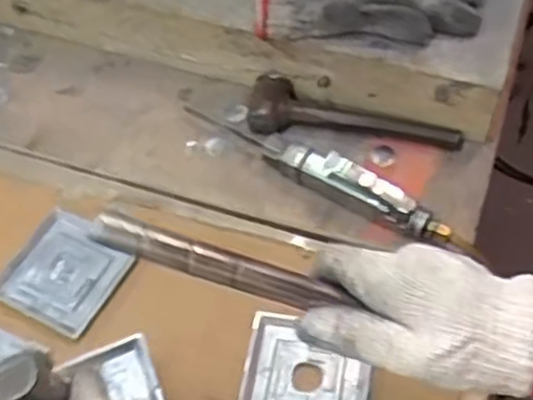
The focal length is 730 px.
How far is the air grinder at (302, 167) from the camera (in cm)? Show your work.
Edges: (187, 106), (450, 242)
Actual size parallel to the image plane ≈ 25.0 cm
Size in the image = sqrt((450 - 187)^2 + (242 - 106)^2) = 296 px
Depth = focal length * actual size / size in the image = 730 * 25.0 / 296 = 61.7 cm
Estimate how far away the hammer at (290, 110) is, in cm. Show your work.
Edges: (247, 110), (463, 135)
Actual size parallel to the image plane ≈ 19.4 cm
Size in the image = sqrt((463 - 247)^2 + (135 - 110)^2) = 217 px
Depth = focal length * actual size / size in the image = 730 * 19.4 / 217 = 65.3 cm
